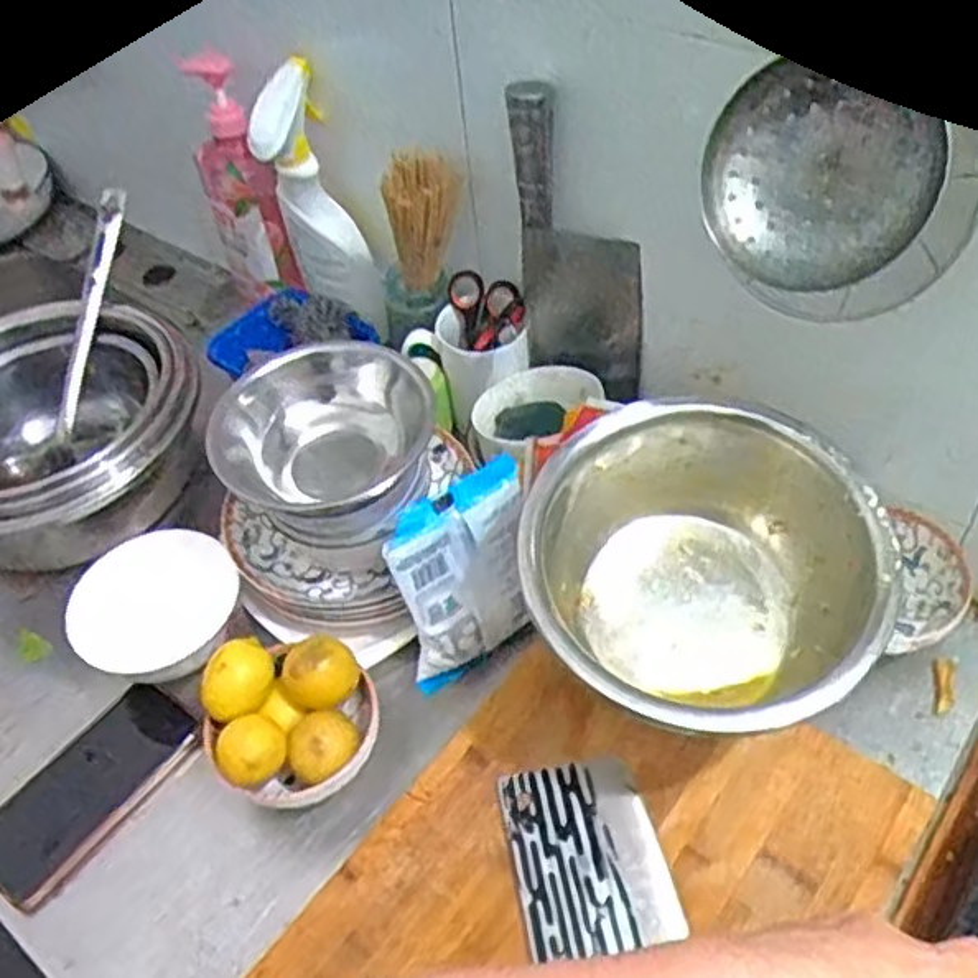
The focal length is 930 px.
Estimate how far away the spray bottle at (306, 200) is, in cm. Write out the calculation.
Edges: (285, 61), (384, 341)
Real span ~ 27.3 cm
Span in pixels = sqrt((384 - 285)**2 + (341 - 61)**2) = 297 px
Depth = focal length * real span / span in pixels = 930 * 27.3 / 297 = 85.5 cm
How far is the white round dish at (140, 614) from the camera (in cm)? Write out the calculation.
Edges: (66, 606), (236, 606)
Real span ~ 12.7 cm
Span in pixels = 236 - 66 = 170 px
Depth = focal length * real span / span in pixels = 930 * 12.7 / 170 = 69.5 cm
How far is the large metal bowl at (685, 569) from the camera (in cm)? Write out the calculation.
Edges: (519, 573), (902, 573)
Real span ~ 23.9 cm
Span in pixels = 902 - 519 = 383 px
Depth = focal length * real span / span in pixels = 930 * 23.9 / 383 = 58.0 cm
